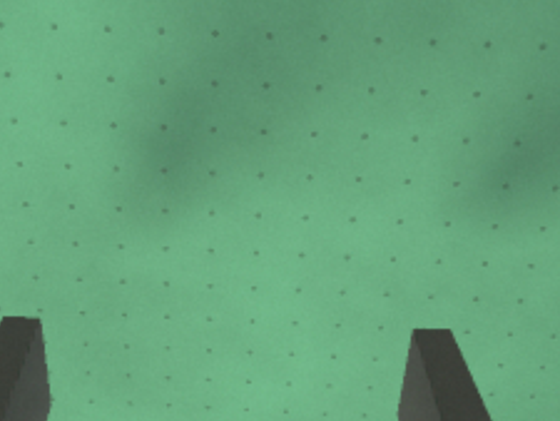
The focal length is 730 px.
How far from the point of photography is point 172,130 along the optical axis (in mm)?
169

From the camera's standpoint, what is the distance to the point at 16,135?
169mm

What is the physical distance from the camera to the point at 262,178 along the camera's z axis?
0.581 ft

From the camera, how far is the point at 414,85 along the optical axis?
0.540 feet

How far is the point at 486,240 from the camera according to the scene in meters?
0.189

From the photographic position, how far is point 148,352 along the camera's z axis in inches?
8.23

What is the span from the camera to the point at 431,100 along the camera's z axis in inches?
6.56

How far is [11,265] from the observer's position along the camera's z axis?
0.191 metres

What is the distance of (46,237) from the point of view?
186 millimetres
